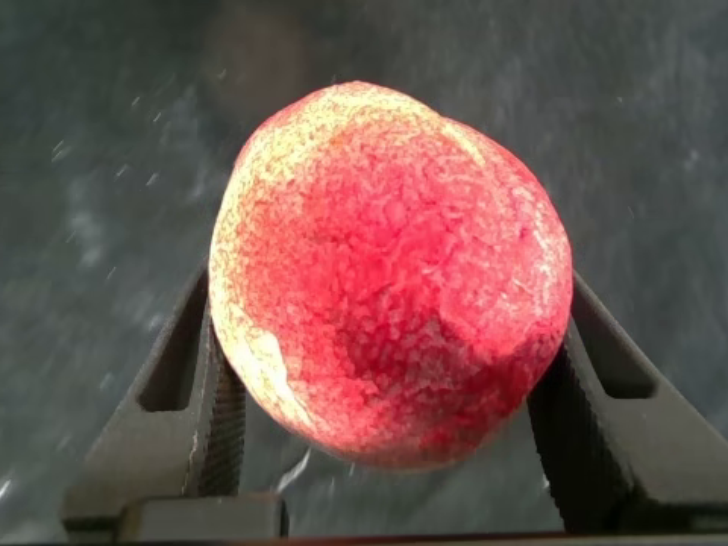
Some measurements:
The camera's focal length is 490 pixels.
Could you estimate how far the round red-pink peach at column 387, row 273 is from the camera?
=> 60 mm.
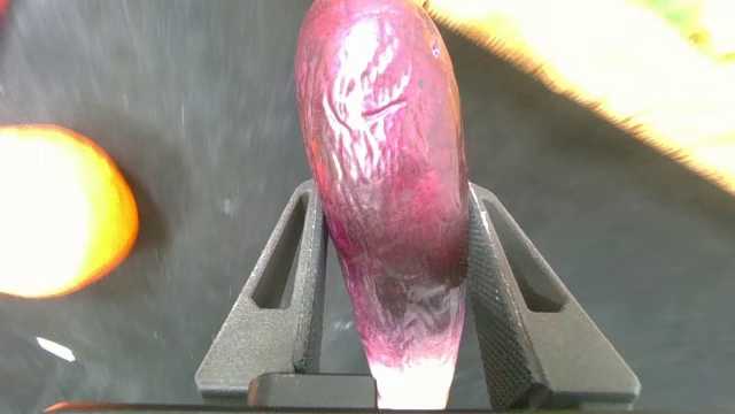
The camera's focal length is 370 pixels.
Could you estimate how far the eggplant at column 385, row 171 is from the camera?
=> 89 mm.
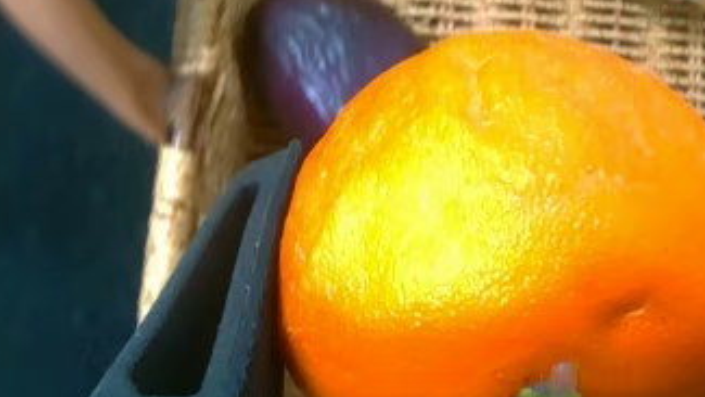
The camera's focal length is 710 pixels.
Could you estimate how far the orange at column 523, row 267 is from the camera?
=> 79 mm.
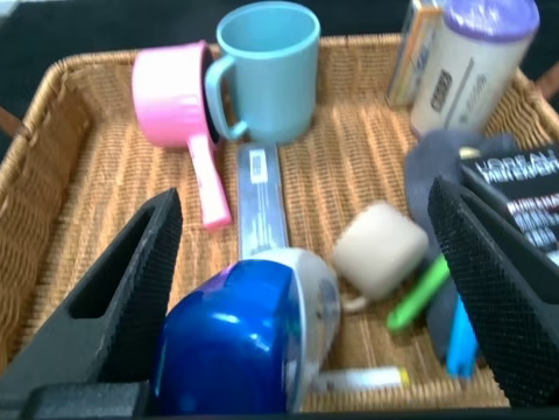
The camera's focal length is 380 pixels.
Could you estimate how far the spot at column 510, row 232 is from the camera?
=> 96 mm.
